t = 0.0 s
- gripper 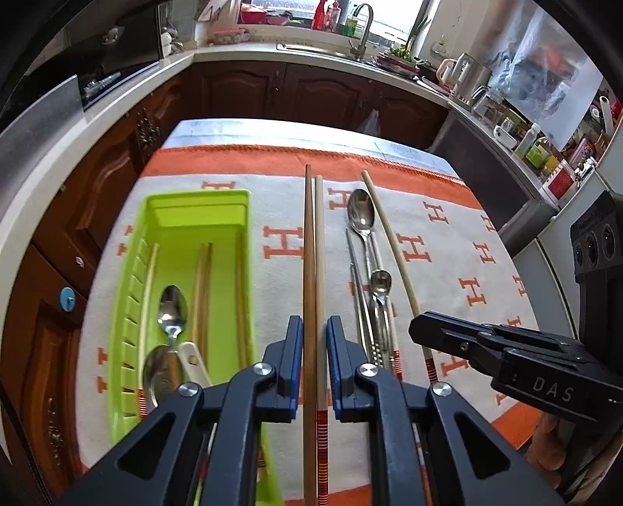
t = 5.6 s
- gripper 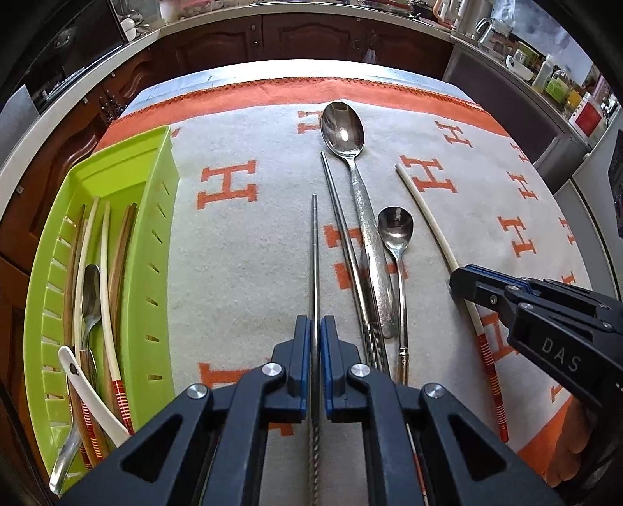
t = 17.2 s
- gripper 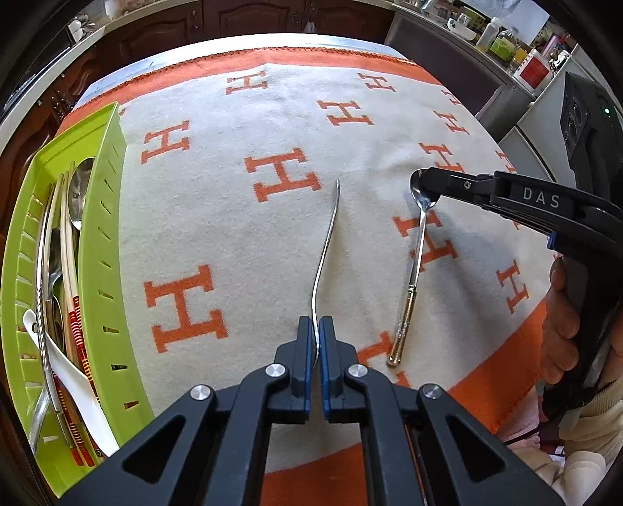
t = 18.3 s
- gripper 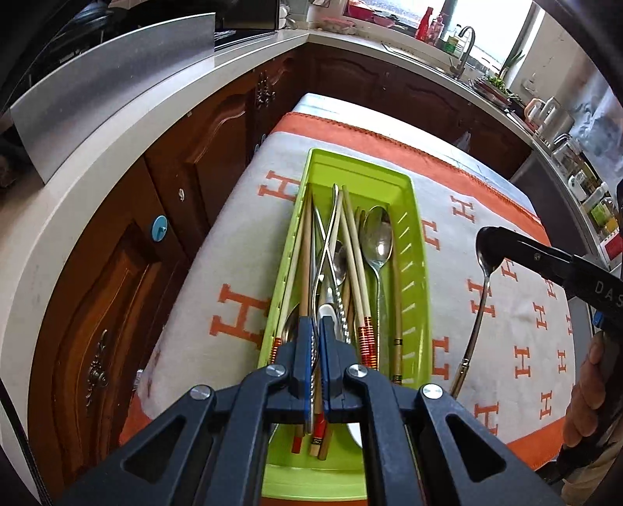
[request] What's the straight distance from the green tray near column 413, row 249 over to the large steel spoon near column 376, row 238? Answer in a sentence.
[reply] The Euclidean distance from the green tray near column 413, row 249 to the large steel spoon near column 376, row 238 measures 3.7 cm.
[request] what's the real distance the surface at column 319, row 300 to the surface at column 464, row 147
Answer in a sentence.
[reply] The Euclidean distance from the surface at column 319, row 300 to the surface at column 464, row 147 measures 105.6 cm.
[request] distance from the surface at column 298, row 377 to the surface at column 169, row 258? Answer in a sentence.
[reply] Between the surface at column 298, row 377 and the surface at column 169, row 258, the distance is 33.6 cm.
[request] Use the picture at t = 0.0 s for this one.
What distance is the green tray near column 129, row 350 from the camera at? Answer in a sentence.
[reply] Along the camera's viewing axis, the green tray near column 129, row 350 is 14.5 cm out.
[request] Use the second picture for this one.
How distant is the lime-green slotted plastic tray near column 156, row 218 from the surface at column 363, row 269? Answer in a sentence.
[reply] The real-world distance between the surface at column 363, row 269 and the lime-green slotted plastic tray near column 156, row 218 is approximately 13.2 cm.
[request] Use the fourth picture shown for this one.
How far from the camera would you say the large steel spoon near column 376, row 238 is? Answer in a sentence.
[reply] From the look of it, the large steel spoon near column 376, row 238 is 21.9 cm from the camera.
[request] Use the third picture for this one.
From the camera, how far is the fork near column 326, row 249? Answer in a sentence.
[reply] Relative to the camera, the fork near column 326, row 249 sits at a depth of 14.9 cm.
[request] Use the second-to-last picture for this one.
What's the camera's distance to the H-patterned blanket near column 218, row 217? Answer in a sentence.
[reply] The estimated depth of the H-patterned blanket near column 218, row 217 from the camera is 14.6 cm.
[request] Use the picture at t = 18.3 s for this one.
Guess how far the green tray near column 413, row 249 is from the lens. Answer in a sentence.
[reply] Looking through the camera, the green tray near column 413, row 249 is about 20.5 cm away.
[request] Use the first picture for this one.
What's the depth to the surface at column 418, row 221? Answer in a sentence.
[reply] The surface at column 418, row 221 is at a depth of 34.0 cm.
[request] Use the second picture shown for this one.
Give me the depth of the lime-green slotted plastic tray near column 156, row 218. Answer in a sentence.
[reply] The lime-green slotted plastic tray near column 156, row 218 is at a depth of 12.3 cm.
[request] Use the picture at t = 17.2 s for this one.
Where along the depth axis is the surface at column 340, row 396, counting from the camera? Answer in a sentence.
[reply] The distance from the camera to the surface at column 340, row 396 is 7.1 cm.
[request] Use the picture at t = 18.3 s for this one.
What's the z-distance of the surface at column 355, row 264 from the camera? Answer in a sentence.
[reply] The surface at column 355, row 264 has a depth from the camera of 20.9 cm.
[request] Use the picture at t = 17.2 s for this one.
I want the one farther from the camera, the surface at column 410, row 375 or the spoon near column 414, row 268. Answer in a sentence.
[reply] Comparing the surface at column 410, row 375 with the spoon near column 414, row 268, the object at greater depth is the spoon near column 414, row 268.
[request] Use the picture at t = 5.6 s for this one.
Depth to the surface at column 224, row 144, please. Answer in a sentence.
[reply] Measured from the camera, the surface at column 224, row 144 is 18.9 cm away.
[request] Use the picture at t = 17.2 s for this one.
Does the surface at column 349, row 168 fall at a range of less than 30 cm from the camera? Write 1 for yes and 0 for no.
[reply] 1
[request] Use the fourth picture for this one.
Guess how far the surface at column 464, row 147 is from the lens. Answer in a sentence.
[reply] The camera sees the surface at column 464, row 147 at a depth of 79.9 cm.
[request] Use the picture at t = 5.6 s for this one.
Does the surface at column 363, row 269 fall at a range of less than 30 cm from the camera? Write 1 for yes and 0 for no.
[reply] 1
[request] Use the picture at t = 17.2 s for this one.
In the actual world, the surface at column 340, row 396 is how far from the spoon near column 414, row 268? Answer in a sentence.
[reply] As the crow flies, the surface at column 340, row 396 to the spoon near column 414, row 268 is 11.1 cm.
